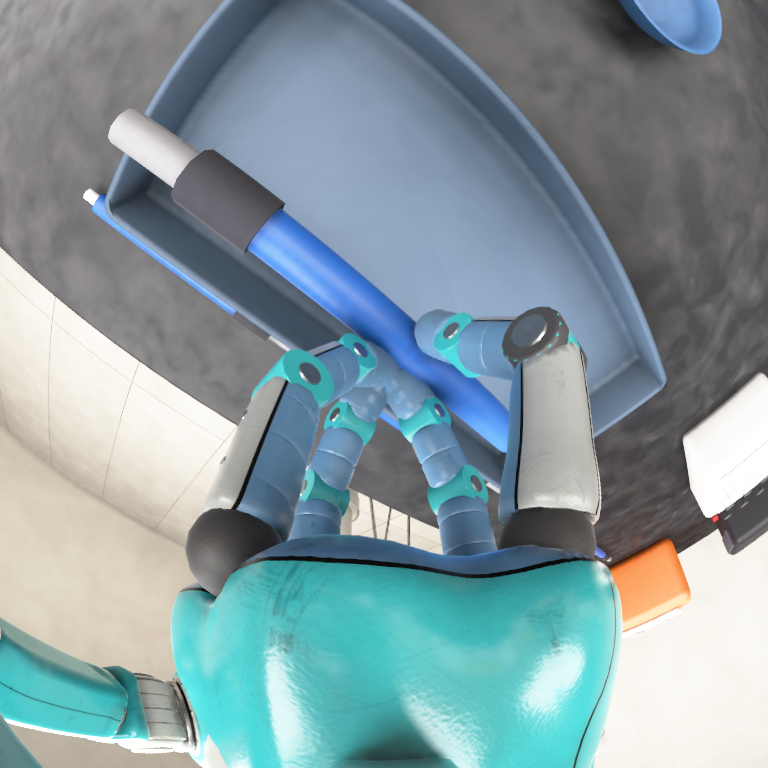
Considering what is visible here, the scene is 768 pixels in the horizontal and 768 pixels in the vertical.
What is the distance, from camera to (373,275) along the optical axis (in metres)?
0.213

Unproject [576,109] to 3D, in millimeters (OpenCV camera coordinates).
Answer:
(119, -169, 141)

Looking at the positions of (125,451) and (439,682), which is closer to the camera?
(439,682)

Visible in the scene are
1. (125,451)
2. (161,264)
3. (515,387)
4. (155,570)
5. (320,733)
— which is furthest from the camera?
(155,570)

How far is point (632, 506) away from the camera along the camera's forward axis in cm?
44.9

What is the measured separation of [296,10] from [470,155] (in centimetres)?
13.5

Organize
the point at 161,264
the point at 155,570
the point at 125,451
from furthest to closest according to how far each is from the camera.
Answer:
the point at 155,570 > the point at 125,451 > the point at 161,264

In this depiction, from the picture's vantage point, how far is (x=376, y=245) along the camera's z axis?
200 millimetres

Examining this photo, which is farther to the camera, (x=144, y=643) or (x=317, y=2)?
(x=144, y=643)

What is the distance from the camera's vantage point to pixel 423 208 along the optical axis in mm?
185

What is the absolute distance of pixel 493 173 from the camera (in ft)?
0.554

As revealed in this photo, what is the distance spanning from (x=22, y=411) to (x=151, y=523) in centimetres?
142.5

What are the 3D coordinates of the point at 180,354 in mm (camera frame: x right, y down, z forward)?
(-174, -25, 259)

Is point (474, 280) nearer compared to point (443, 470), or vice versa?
point (443, 470)

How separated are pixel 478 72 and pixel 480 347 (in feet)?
0.429

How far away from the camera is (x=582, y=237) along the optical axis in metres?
0.179

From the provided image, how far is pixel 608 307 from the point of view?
22.2 cm

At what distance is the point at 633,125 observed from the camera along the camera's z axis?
0.459 ft

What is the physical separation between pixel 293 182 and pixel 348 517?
2.105ft

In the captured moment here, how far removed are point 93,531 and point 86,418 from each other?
126.9cm

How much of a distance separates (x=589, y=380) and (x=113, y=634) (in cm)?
323.4

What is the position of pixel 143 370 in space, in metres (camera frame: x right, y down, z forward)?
(-1.078, -0.061, 1.290)

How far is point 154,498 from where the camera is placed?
201.6 centimetres
